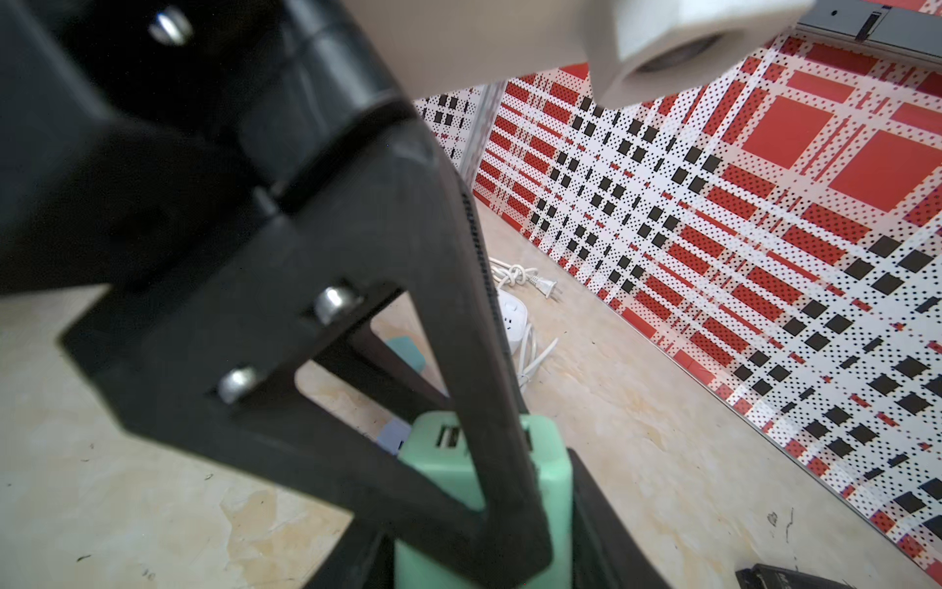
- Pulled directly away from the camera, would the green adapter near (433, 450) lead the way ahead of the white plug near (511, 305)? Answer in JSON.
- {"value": "no"}
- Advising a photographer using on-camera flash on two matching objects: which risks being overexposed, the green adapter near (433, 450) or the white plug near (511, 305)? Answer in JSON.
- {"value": "the green adapter"}
